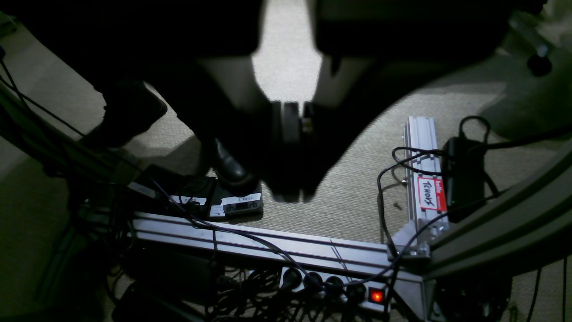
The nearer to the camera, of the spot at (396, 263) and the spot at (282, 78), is the spot at (396, 263).
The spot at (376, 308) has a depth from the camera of 0.43 m.
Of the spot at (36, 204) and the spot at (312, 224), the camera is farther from the spot at (36, 204).
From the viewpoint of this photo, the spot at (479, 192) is 0.53 m away.
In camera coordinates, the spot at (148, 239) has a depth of 0.54 m.
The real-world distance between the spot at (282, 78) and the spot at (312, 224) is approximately 0.52 m.
